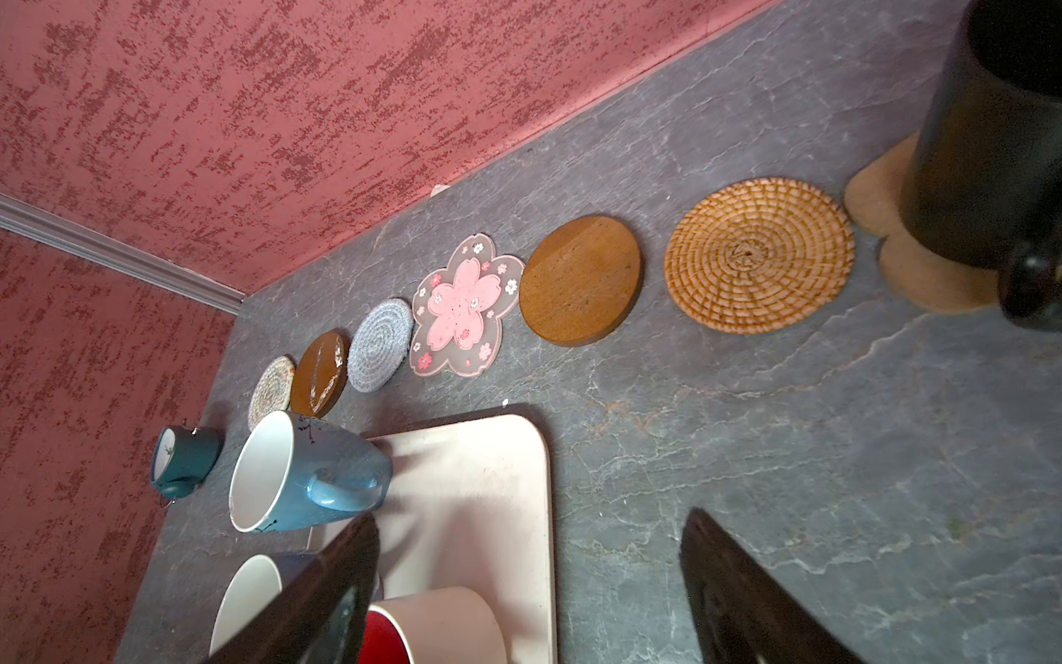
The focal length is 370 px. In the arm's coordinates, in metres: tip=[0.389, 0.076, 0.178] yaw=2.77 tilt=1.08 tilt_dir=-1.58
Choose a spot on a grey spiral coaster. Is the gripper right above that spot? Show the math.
Grey spiral coaster: pixel (381, 337)
Where the gripper would land: (681, 543)
Offset right in the image ~ -0.295 m
Offset up in the image ~ 0.195 m
Image right, in the arm's axes = (cos(yaw), sin(yaw)) = (cos(2.77), sin(2.77)) = (-0.932, 0.363)
Image up, in the arm's axes = (-sin(yaw), cos(yaw)) = (-0.363, -0.932)
Move = offset right * image right + offset up * image up = -0.295 * (-0.932, 0.363) + 0.195 * (-0.363, -0.932) = (0.204, -0.289) m
New position = tip + move = (0.389, 0.076) + (0.204, -0.289) = (0.593, -0.213) m
Length of the move = sqrt(0.204**2 + (-0.289)**2) = 0.354 m
Lined up (within 0.02 m)? 0.354 >= 0.02, so no
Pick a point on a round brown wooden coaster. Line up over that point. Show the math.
Round brown wooden coaster: pixel (581, 286)
Where the gripper would land: (681, 543)
Offset right in the image ~ -0.042 m
Offset up in the image ~ 0.171 m
Image right, in the arm's axes = (cos(yaw), sin(yaw)) = (cos(2.77), sin(2.77)) = (-0.932, 0.363)
Image up, in the arm's axes = (-sin(yaw), cos(yaw)) = (-0.363, -0.932)
Move = offset right * image right + offset up * image up = -0.042 * (-0.932, 0.363) + 0.171 * (-0.363, -0.932) = (-0.023, -0.175) m
New position = tip + move = (0.389, 0.076) + (-0.023, -0.175) = (0.366, -0.099) m
Length of the move = sqrt((-0.023)**2 + (-0.175)**2) = 0.177 m
Lined up before moving (within 0.02 m)? 0.177 >= 0.02, so no
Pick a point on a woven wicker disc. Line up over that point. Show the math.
Woven wicker disc: pixel (761, 250)
Where the gripper would land: (681, 543)
Offset right in the image ~ 0.082 m
Offset up in the image ~ 0.158 m
Image right, in the arm's axes = (cos(yaw), sin(yaw)) = (cos(2.77), sin(2.77)) = (-0.932, 0.363)
Image up, in the arm's axes = (-sin(yaw), cos(yaw)) = (-0.363, -0.932)
Move = offset right * image right + offset up * image up = 0.082 * (-0.932, 0.363) + 0.158 * (-0.363, -0.932) = (-0.134, -0.117) m
New position = tip + move = (0.389, 0.076) + (-0.134, -0.117) = (0.255, -0.041) m
Length of the move = sqrt((-0.134)**2 + (-0.117)**2) = 0.178 m
Lined up before moving (within 0.02 m)? 0.178 >= 0.02, so no
